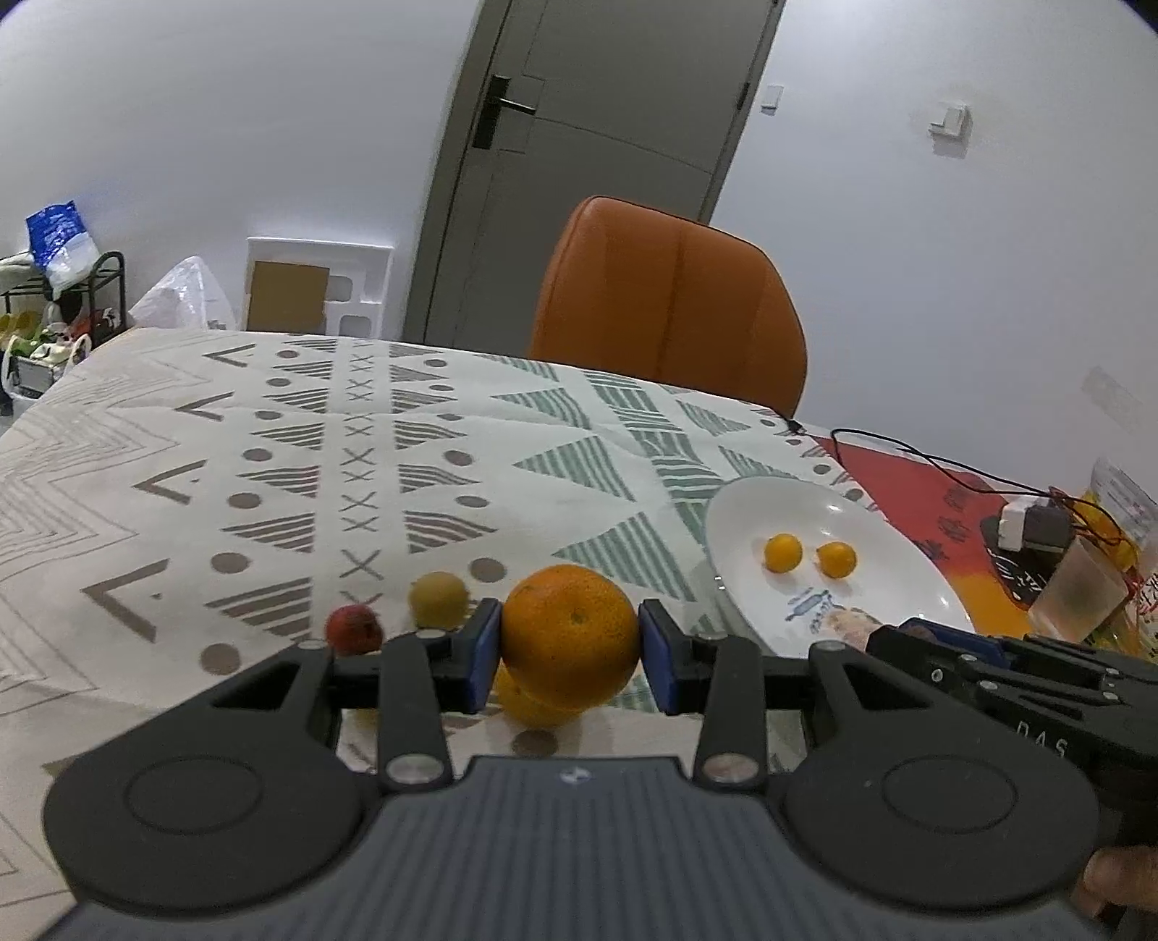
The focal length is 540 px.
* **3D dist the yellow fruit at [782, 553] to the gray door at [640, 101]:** 157.4 cm
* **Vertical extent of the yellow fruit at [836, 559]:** 1.9 cm
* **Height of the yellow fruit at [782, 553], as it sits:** 2.1 cm
